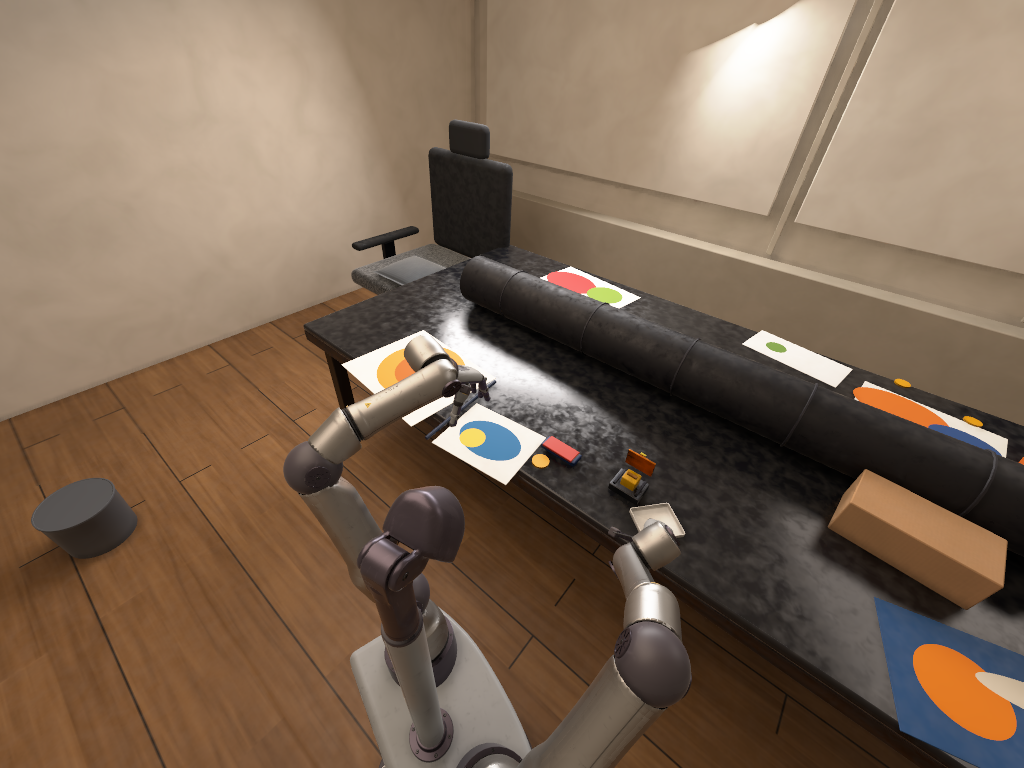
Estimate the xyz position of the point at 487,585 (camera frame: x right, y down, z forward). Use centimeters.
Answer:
(-11.2, 91.8, 193.4)

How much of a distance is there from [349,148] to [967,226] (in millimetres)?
4214

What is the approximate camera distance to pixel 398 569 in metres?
0.428

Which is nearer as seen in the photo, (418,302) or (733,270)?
(418,302)

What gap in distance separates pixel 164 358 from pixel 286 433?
134.9 cm

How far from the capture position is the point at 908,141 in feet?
7.986

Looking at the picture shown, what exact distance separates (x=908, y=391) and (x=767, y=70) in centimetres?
214.2

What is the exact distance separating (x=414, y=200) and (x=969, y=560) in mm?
4399

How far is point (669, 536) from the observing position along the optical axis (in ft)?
2.664

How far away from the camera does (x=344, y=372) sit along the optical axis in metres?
2.393

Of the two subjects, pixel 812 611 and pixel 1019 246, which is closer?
pixel 812 611

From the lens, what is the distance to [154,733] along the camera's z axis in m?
1.476

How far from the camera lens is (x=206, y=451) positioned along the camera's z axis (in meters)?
2.465

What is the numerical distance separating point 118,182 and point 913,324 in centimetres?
491.9

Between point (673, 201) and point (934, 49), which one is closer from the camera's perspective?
point (934, 49)

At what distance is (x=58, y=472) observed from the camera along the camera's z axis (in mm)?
2303

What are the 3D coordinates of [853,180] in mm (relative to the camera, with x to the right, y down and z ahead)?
(2140, -1275, 2659)

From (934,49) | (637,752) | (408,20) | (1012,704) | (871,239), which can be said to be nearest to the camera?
(1012,704)

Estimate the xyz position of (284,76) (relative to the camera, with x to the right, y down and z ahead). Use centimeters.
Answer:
(-157.0, -212.2, 292.9)

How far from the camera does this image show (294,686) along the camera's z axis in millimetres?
1601

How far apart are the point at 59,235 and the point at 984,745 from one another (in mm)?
4277

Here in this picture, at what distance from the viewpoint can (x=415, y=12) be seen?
342.3 centimetres

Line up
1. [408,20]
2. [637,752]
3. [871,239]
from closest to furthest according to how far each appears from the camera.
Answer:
[637,752], [871,239], [408,20]
